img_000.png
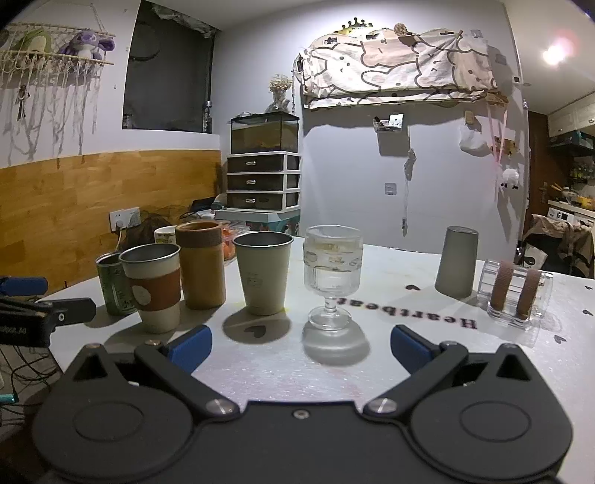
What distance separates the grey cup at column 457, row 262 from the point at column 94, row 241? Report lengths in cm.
128.0
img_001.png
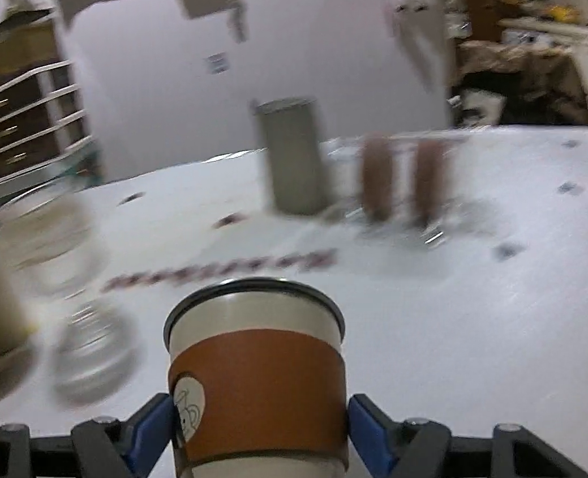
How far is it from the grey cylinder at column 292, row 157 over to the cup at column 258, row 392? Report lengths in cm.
33.5
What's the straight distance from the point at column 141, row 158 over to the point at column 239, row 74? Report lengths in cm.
42.6
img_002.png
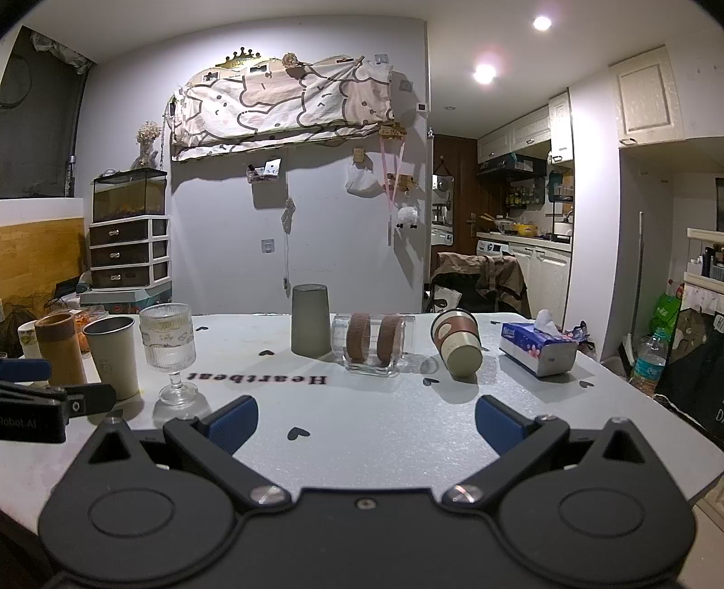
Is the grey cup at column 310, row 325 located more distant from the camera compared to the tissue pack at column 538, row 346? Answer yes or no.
yes
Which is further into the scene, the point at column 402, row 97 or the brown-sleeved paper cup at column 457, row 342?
point at column 402, row 97
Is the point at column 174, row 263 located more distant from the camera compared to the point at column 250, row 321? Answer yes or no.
yes
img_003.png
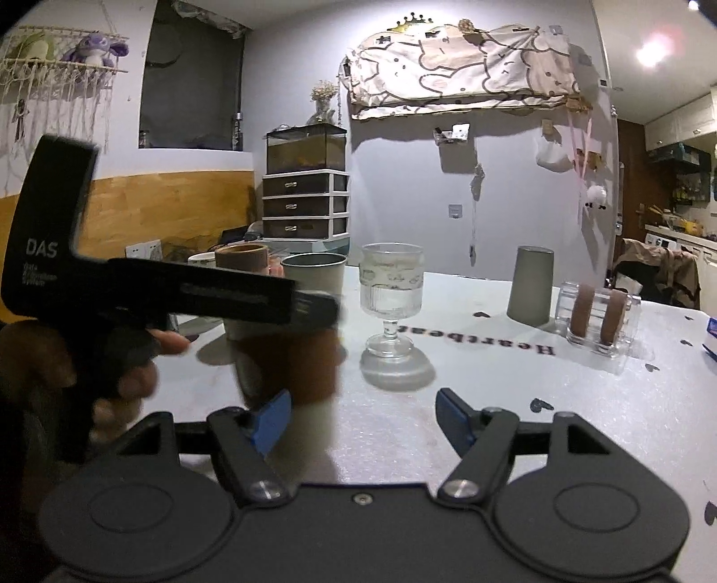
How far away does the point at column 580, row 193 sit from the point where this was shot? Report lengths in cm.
103.0
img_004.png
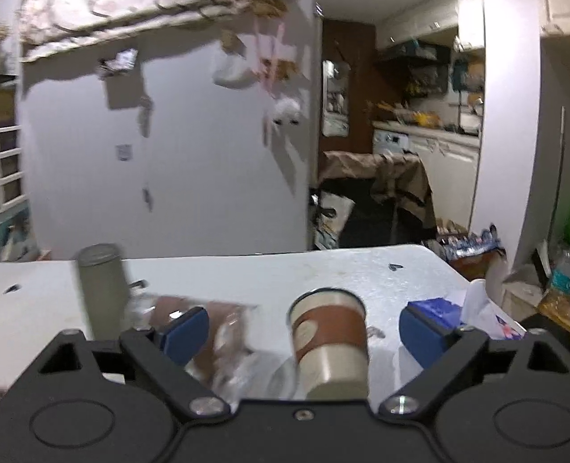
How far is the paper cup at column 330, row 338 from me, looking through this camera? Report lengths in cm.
27.4
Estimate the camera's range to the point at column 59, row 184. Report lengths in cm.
104.3
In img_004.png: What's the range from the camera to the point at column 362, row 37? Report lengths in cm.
287.5
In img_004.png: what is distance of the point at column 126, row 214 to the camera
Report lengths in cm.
112.3
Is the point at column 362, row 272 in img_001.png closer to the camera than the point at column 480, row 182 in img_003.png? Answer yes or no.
yes
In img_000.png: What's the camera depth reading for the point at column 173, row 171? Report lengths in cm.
129.4
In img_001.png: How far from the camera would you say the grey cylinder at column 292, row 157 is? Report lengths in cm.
42.2
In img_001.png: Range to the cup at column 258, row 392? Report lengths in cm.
11.2
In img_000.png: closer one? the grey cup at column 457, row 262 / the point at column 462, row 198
grey cup at column 457, row 262
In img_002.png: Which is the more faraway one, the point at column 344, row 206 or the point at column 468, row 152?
point at column 468, row 152
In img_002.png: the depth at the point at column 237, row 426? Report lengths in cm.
11.1
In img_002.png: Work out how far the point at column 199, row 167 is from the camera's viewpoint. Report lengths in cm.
121.1
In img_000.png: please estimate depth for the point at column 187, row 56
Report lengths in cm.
123.7
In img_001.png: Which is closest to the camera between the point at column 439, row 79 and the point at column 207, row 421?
point at column 207, row 421
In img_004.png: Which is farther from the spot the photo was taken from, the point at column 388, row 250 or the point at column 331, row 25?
point at column 331, row 25
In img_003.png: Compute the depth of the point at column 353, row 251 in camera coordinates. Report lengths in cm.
149.9
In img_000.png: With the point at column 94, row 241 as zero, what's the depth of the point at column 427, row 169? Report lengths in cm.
18.5
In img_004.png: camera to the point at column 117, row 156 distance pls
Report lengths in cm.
105.0
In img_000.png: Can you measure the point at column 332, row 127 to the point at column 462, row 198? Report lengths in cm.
71.0
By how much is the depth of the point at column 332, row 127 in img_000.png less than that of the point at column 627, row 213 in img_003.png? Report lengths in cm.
121.8
